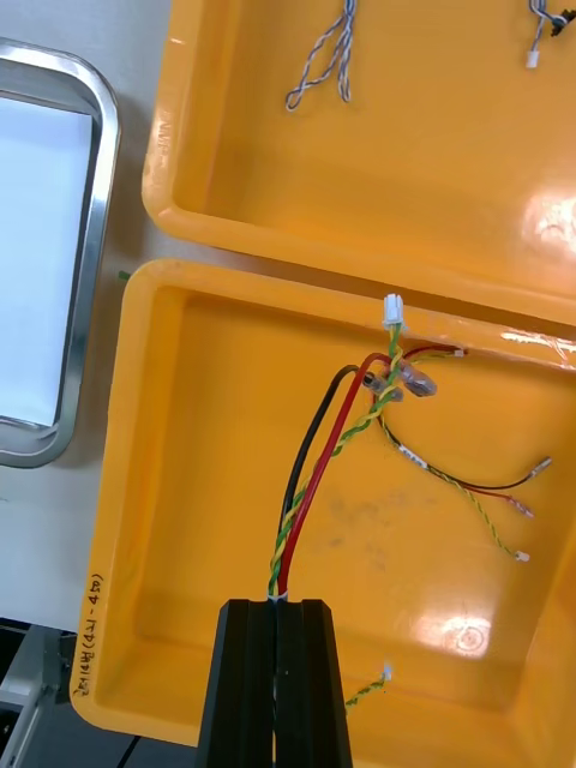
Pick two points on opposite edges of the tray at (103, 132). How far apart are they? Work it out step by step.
Actual span ~ 24.0 cm
Edges: (59, 455), (60, 53)
Apparent span = sqrt((60 - 59)**2 + (455 - 53)**2) = 402 px
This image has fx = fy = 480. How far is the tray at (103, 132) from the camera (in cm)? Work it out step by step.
Depth = focal length * actual span / apparent span = 480 * 24.0 / 402 = 28.7 cm
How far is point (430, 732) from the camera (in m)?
0.34
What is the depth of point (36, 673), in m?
0.60
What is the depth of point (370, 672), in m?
0.37
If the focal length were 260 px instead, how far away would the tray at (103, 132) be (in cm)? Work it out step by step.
Depth = focal length * actual span / apparent span = 260 * 24.0 / 402 = 15.5 cm
